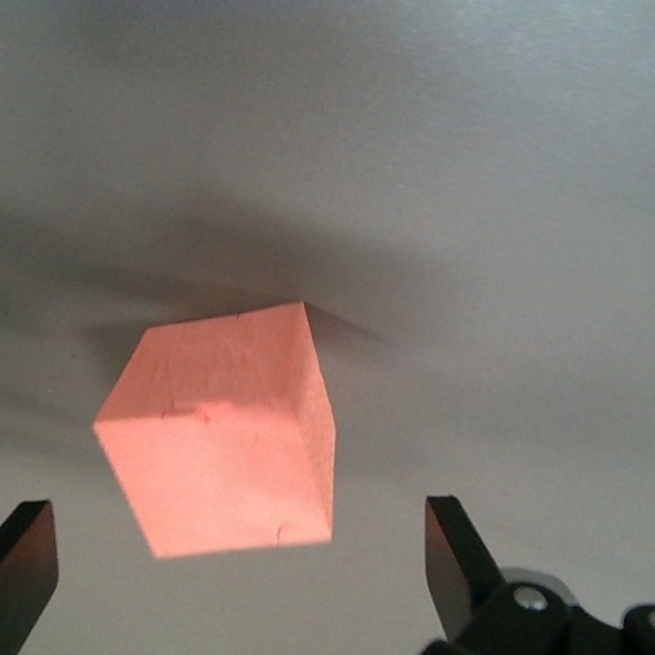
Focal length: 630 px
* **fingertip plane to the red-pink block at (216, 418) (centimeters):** 2.5
